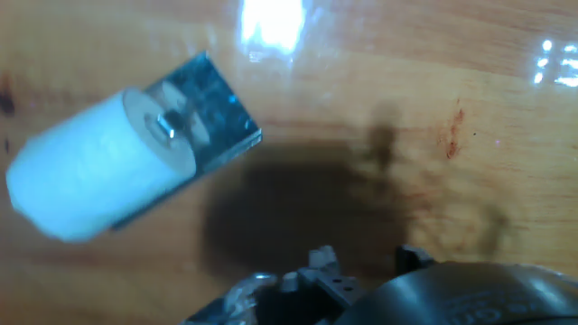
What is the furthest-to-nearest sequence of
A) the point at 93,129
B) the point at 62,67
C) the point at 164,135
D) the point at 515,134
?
the point at 515,134 > the point at 62,67 > the point at 164,135 > the point at 93,129

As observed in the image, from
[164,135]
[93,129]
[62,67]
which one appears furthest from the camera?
[62,67]

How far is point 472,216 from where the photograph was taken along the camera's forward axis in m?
0.441

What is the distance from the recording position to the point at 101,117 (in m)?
0.299

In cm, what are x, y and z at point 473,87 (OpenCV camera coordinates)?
(17.9, -7.8, 41.2)

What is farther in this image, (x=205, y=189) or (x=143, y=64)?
(x=205, y=189)

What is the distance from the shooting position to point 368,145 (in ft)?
1.374

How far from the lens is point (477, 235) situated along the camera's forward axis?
44.6 cm

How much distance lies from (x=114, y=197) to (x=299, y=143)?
0.596 ft

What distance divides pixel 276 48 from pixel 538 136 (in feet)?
0.934

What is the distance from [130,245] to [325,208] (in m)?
0.207

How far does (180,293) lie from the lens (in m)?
0.443

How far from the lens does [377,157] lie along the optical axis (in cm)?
42.2

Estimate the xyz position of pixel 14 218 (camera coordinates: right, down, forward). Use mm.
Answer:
(-285, 55, 416)

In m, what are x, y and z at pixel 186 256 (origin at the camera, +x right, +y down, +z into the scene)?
(-0.115, 0.097, 0.435)

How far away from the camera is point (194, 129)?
1.308ft

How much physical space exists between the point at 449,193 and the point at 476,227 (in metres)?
0.050

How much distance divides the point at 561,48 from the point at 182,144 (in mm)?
381

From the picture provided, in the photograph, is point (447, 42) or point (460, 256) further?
point (460, 256)

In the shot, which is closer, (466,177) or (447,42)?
(447,42)

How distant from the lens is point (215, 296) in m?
0.446

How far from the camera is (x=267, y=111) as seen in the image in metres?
0.406

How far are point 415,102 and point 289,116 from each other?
128 millimetres
